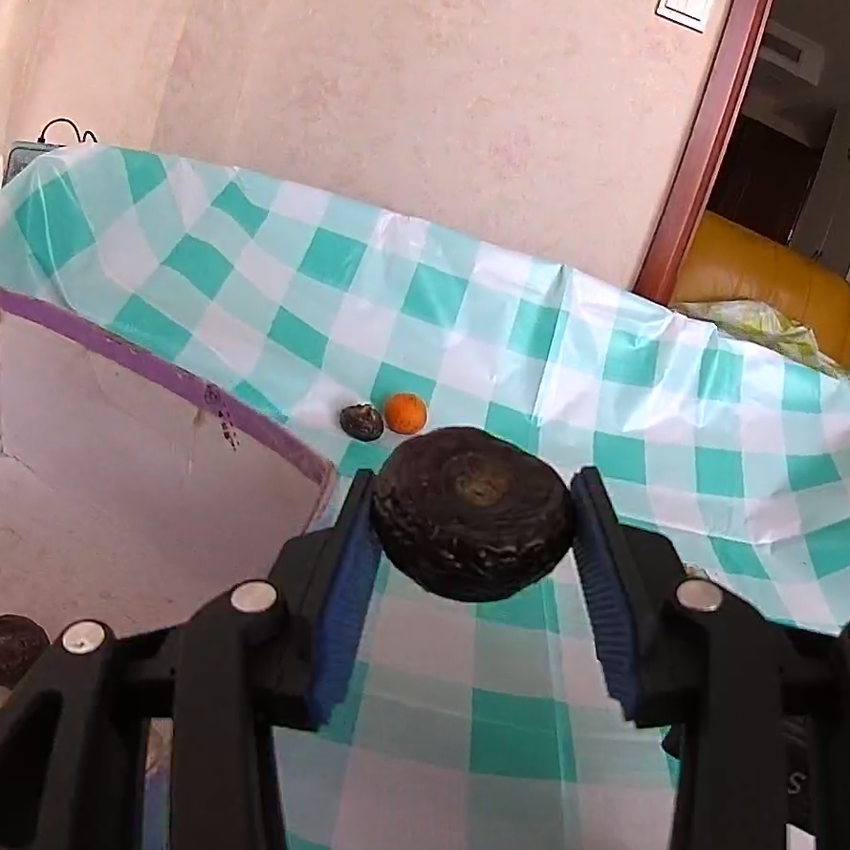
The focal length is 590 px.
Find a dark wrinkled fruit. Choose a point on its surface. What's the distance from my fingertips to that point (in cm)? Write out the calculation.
Where the fingertips would meet: pixel (478, 494), depth ≈ 13.1 cm
Dark wrinkled fruit: pixel (468, 512), depth ≈ 10.8 cm
Forward = object depth − fingertip depth = 10.8 − 13.1 = -2.3 cm
Right of the fingertips ≈ -0.2 cm
Down from the fingertips ≈ -0.2 cm
Total distance = √(forward² + right² + down²) = √((-2.3)² + (-0.2)² + (-0.2)²) = 2.3 cm
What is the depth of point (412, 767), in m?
0.225
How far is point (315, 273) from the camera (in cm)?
59.2
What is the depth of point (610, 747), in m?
0.264
